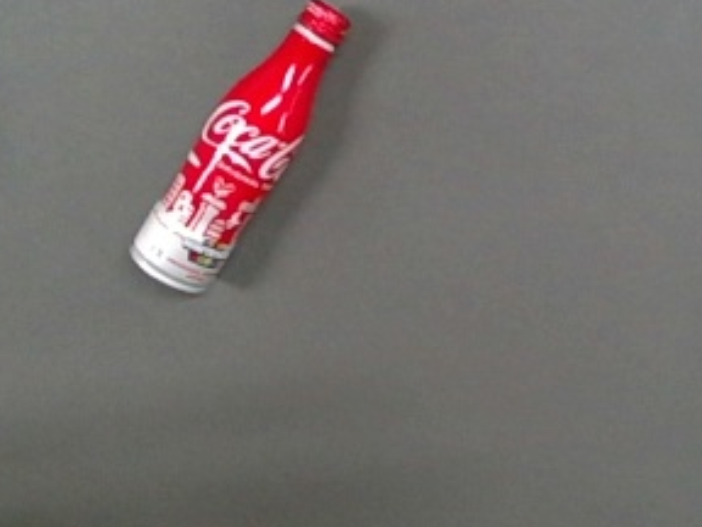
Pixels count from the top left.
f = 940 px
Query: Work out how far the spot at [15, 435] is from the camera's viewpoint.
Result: Roughly 0.658 m.
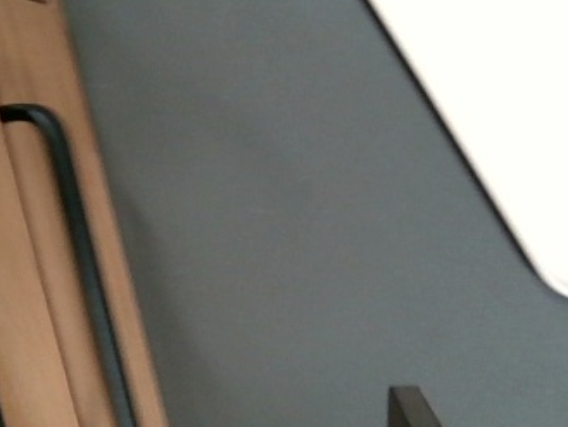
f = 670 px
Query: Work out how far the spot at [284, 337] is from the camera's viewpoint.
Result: Roughly 0.406 m.
